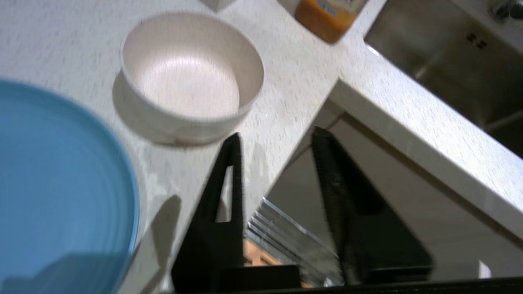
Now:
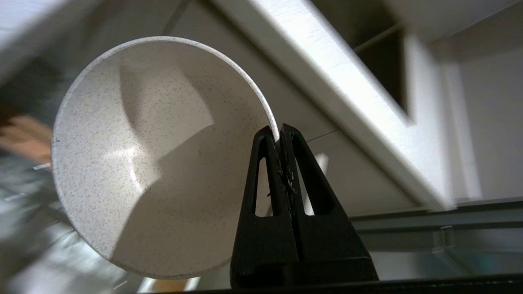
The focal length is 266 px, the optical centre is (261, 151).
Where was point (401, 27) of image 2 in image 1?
out of view
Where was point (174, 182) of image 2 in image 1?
out of view
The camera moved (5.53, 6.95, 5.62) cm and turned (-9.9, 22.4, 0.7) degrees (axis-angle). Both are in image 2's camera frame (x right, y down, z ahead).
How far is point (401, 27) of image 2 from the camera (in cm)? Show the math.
Match in image 1: out of view, so can't triangulate
Depth ≈ 75.8 cm
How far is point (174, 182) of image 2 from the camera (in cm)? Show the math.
Match in image 1: out of view, so can't triangulate
Depth ≈ 18.5 cm
